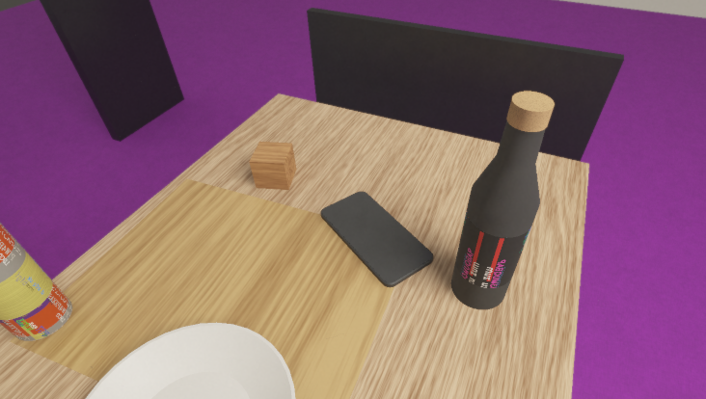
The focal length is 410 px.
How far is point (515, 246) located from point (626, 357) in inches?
52.46

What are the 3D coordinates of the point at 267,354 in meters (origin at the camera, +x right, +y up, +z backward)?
(-0.078, -0.143, -0.382)

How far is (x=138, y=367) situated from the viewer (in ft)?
1.25

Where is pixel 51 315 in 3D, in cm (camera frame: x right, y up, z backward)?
(-29.7, -11.5, -42.1)

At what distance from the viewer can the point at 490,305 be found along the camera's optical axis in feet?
1.39

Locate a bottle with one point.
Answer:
(502,206)

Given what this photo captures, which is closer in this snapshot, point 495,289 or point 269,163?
point 495,289

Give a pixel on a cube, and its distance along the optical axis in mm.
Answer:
(273, 165), 558 mm

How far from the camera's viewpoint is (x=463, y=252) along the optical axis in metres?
0.40

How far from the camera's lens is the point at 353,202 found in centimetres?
54.9

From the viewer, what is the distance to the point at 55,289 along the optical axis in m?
0.43

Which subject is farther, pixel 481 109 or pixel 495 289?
pixel 481 109

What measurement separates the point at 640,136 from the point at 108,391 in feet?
8.87

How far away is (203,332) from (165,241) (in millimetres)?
168

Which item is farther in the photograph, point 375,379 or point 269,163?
point 269,163

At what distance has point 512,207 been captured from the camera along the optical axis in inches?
13.10

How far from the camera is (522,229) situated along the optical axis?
348 millimetres

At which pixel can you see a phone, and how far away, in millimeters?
[377,238], 500 millimeters

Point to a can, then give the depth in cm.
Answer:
(11, 281), 37.8 cm

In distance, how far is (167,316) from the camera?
442 mm

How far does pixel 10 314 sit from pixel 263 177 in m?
0.30
